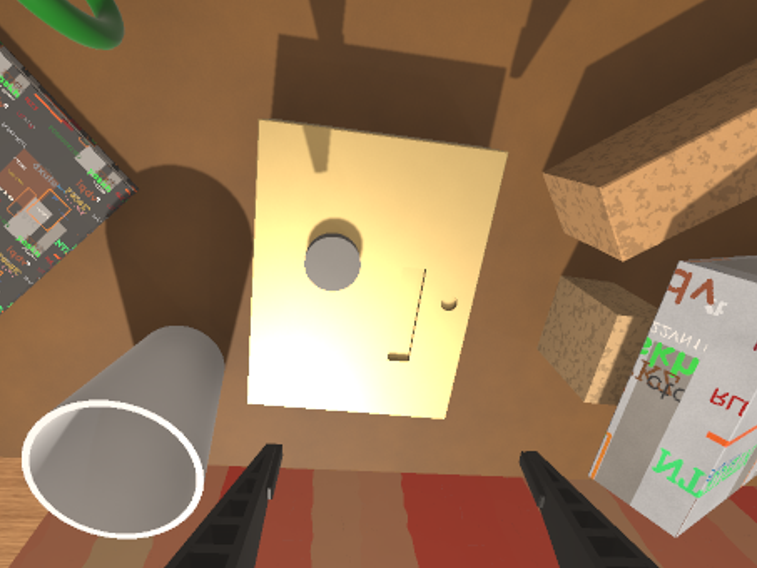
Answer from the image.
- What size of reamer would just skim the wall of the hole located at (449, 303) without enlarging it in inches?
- 0.3 in
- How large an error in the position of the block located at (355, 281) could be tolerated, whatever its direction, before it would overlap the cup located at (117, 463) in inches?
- 0.6 in
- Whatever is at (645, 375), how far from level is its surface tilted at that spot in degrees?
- 60°
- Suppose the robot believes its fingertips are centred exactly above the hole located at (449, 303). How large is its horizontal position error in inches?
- 1.5 in
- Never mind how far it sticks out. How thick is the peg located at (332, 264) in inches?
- 1.0 in
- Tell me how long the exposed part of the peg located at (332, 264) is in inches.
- 0.3 in
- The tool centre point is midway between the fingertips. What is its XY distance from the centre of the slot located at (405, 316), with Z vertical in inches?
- 0.7 in
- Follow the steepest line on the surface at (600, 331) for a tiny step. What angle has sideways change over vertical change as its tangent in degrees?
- 1°
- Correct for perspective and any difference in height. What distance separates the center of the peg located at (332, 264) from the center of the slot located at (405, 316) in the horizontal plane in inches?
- 1.8 in
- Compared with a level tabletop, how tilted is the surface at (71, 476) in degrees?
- 83°
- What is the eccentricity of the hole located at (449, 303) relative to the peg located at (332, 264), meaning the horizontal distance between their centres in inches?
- 2.4 in
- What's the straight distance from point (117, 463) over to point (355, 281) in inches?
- 6.0 in
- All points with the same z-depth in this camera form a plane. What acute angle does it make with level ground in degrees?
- 20°
